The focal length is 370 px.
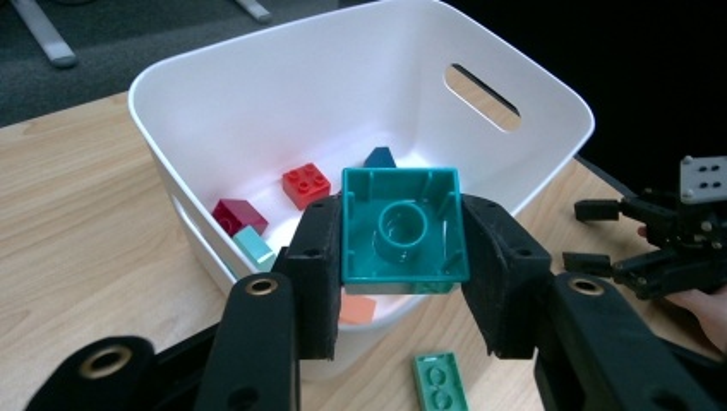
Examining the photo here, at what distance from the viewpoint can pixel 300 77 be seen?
279 mm

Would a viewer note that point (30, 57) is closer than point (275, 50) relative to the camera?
No

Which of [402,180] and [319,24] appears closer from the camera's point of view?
[402,180]

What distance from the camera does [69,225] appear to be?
28.4 cm

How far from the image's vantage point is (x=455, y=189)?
101 millimetres

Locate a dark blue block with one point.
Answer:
(379, 158)

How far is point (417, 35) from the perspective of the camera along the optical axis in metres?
0.324

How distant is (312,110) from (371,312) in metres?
0.172

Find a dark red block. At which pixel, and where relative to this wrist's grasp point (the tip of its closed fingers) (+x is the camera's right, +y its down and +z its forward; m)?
(239,213), offset (-0.104, -0.002, 0.169)

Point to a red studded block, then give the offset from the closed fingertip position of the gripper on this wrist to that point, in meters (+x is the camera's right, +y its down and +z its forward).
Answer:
[307,184], offset (-0.058, -0.026, 0.207)

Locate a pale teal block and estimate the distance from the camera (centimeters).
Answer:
(256, 247), 26.7 centimeters

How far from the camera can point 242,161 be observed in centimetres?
29.3

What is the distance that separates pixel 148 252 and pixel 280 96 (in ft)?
0.516

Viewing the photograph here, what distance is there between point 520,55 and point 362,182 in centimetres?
23.7

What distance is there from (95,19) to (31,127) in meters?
1.411

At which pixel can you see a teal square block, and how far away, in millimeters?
[403,230], 106 millimeters

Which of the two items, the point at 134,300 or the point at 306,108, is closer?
the point at 134,300

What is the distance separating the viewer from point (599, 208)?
1.262 feet

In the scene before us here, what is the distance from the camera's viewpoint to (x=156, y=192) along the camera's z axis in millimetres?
316

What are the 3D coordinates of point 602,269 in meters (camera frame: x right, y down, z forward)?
(0.213, 0.057, 0.330)

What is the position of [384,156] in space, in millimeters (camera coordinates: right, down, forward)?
(19, -46, 344)

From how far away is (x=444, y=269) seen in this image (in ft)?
0.319
